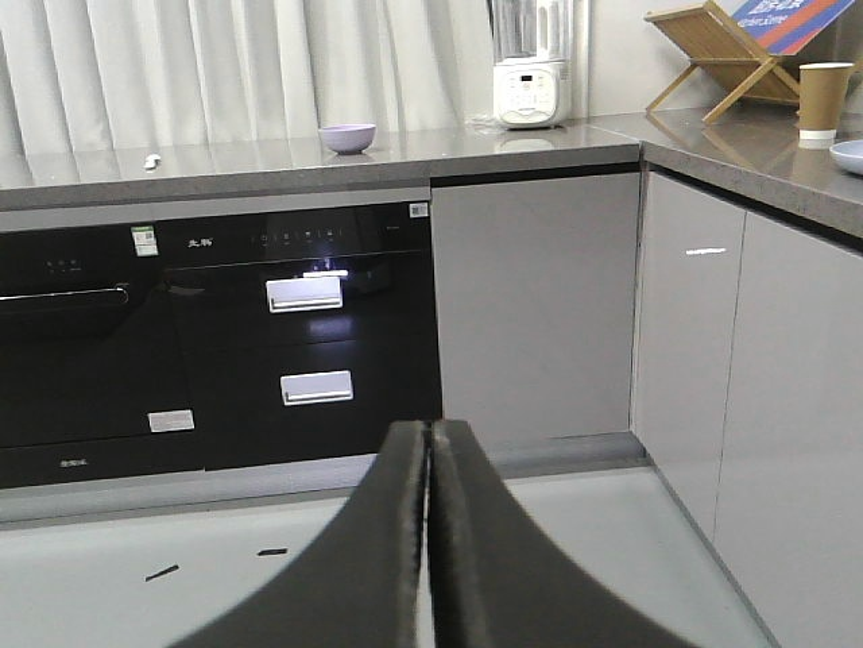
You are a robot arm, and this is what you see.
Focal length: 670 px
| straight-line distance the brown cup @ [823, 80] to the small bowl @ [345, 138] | 94.0 centimetres |
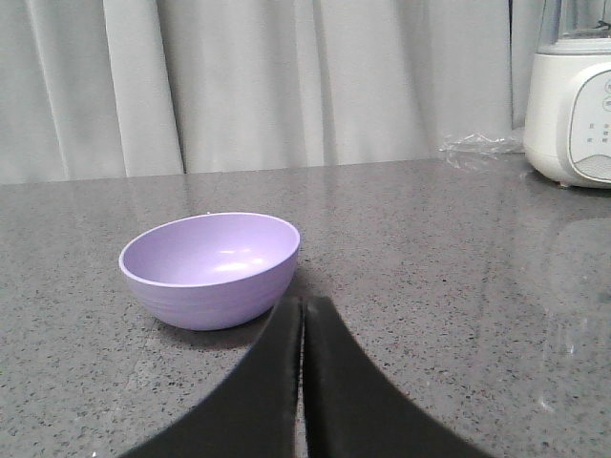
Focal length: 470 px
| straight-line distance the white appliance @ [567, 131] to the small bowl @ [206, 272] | 44.7 centimetres |
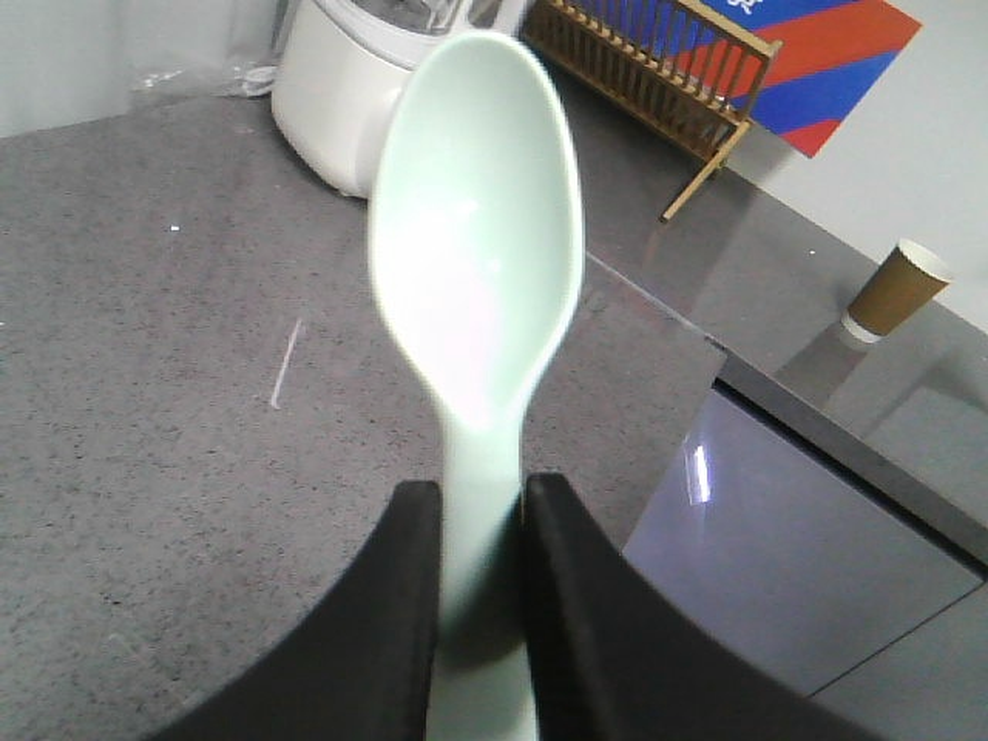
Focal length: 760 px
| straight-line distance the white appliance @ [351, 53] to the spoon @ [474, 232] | 62.2 centimetres |
